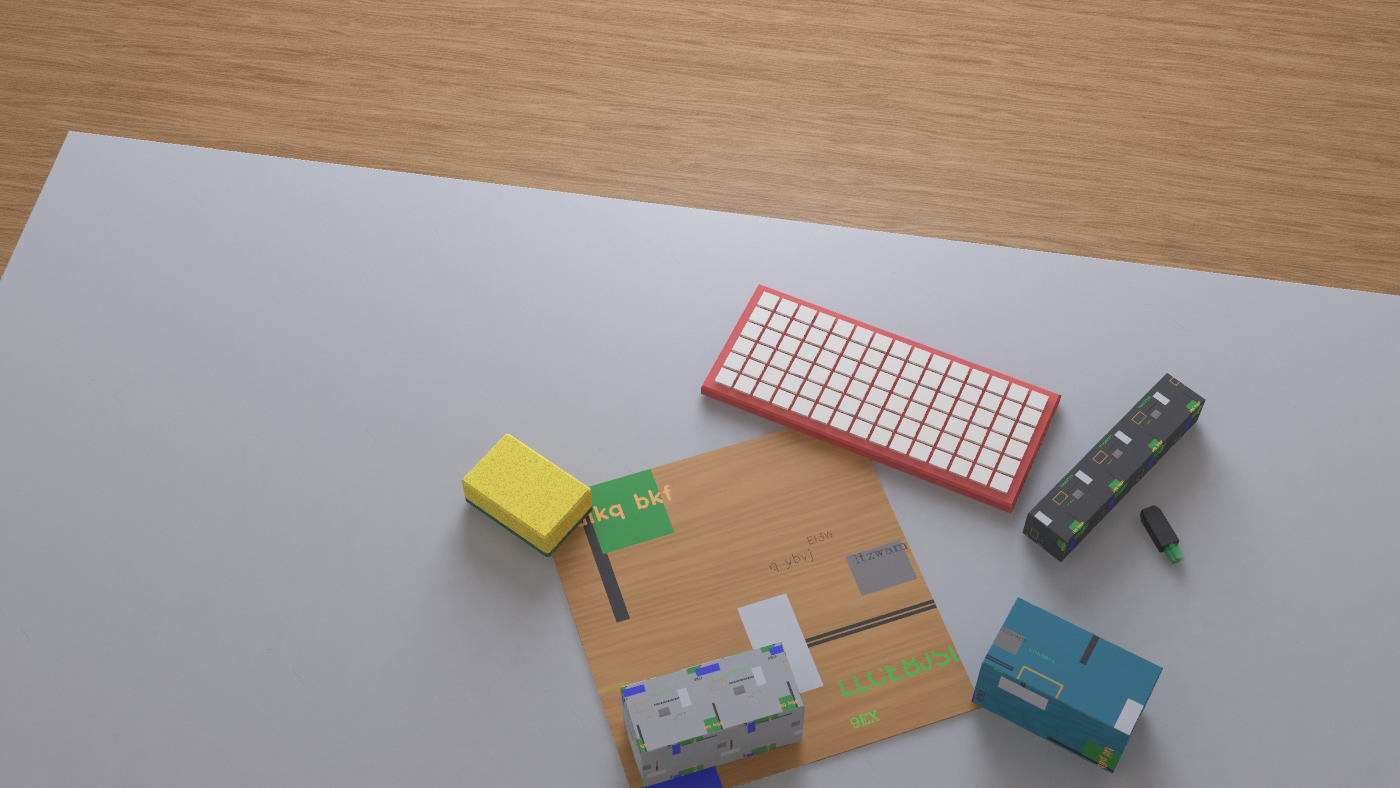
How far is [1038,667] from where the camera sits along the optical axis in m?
1.485

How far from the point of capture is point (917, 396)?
1700mm

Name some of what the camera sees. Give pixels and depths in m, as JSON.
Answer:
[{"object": "keyboard", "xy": [883, 397], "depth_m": 1.700}]

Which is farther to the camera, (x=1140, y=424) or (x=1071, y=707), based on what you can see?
(x=1140, y=424)

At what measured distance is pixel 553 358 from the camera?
68.77 inches

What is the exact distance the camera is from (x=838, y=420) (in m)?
1.687

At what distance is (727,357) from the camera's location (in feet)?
5.661

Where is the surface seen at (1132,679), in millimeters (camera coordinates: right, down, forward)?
(341, 225, 1479)

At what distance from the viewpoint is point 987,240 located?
2906mm

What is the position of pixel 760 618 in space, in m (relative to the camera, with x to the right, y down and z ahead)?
(0.051, 0.191, 1.595)

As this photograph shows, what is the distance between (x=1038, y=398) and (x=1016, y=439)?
0.048m

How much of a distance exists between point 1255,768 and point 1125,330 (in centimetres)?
43.8

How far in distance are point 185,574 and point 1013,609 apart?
0.707 metres

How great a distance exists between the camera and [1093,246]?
2898 millimetres

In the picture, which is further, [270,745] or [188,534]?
[188,534]

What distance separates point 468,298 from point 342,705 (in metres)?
0.425

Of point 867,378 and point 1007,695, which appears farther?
point 867,378

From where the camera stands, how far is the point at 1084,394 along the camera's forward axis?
172.1cm
